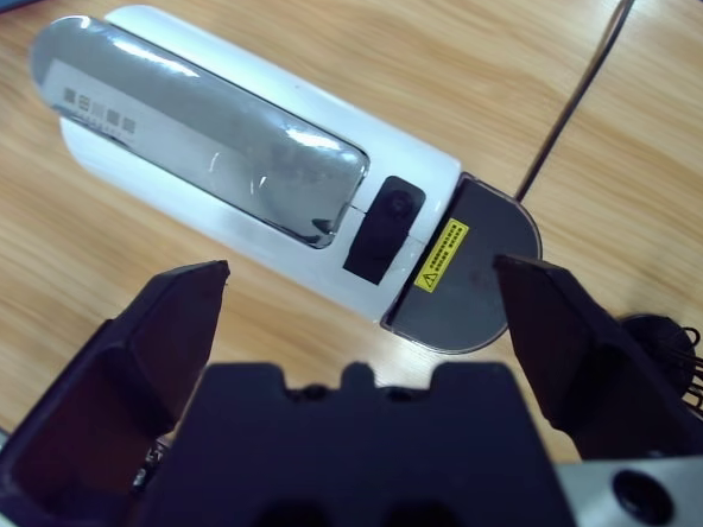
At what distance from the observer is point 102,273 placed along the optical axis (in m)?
0.412

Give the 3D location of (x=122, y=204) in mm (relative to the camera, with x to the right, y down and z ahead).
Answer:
(-256, -66, 407)

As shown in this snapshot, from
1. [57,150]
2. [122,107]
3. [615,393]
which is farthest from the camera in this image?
[57,150]

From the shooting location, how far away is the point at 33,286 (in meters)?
0.421

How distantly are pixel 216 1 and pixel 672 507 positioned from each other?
497 mm

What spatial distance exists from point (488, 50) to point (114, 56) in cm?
33.5

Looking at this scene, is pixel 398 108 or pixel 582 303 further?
pixel 398 108

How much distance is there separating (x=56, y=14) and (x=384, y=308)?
0.518 m

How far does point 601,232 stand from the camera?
0.357 meters

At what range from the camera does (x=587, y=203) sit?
358mm

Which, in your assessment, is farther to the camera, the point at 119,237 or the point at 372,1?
the point at 119,237

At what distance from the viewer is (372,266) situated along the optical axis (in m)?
0.164

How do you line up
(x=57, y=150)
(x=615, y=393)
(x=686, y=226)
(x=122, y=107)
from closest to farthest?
(x=615, y=393) → (x=122, y=107) → (x=686, y=226) → (x=57, y=150)

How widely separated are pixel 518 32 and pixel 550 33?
0.032 m

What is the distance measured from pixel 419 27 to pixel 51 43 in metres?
0.319

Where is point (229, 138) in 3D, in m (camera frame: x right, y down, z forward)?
(-0.055, -0.057, 0.166)

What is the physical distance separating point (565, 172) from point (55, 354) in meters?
0.611

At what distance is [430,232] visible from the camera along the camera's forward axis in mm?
159

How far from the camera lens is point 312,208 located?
16.3 centimetres

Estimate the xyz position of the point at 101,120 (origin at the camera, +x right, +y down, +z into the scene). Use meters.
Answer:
(-0.118, -0.068, 0.172)

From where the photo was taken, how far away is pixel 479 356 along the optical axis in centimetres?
37.3

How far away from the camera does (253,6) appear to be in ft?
1.255

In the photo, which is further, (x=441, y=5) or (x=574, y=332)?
(x=441, y=5)
